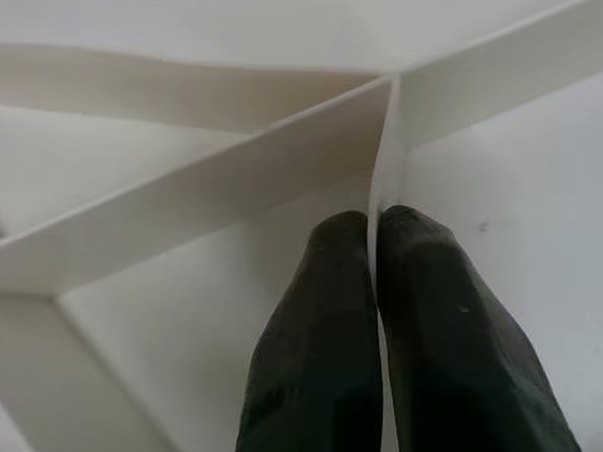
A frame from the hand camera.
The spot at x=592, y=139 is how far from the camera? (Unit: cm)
11.2 cm
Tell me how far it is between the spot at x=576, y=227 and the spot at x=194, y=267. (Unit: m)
0.094 m
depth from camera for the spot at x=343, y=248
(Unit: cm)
7.6 cm
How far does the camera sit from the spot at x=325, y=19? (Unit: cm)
11.9 cm
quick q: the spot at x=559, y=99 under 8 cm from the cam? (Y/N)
N
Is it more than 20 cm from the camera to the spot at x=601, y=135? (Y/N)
N
